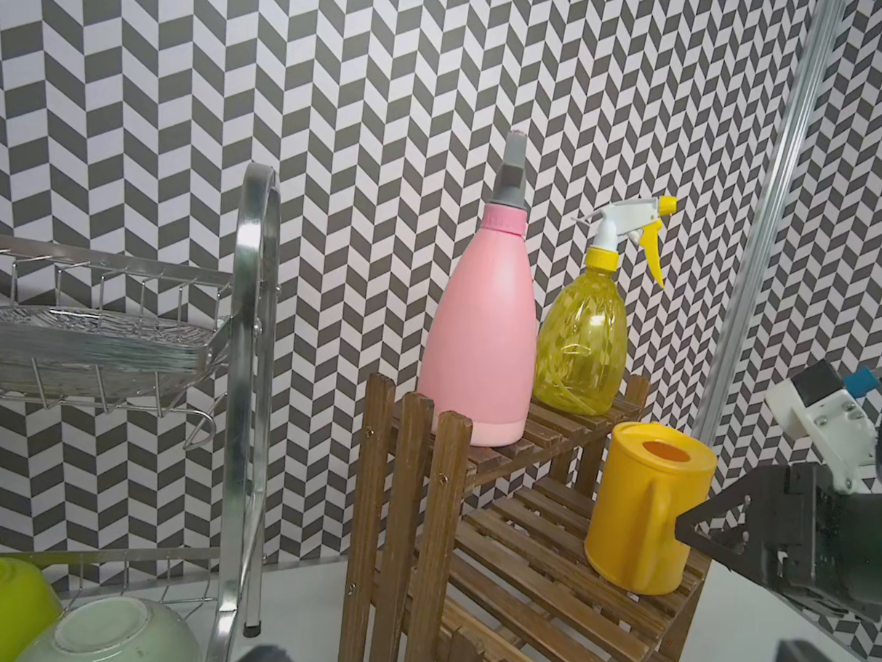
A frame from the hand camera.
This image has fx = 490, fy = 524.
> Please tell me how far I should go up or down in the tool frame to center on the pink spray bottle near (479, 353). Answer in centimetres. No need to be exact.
Down: 5 cm.
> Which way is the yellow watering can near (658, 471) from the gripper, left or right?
Right.
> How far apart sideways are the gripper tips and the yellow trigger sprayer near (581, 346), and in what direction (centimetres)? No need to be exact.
Right: 9 cm.
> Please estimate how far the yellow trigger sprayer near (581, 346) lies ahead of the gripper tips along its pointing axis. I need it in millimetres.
337 mm.
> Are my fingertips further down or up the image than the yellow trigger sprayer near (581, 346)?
Down.
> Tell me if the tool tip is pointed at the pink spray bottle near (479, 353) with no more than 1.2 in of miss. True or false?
False.
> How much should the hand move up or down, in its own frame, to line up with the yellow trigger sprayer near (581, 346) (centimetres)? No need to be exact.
Down: 9 cm.
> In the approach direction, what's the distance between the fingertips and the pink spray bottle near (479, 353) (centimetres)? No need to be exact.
22 cm.
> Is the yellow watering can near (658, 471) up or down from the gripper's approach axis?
Down.
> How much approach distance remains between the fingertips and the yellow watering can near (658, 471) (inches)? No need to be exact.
10 in.
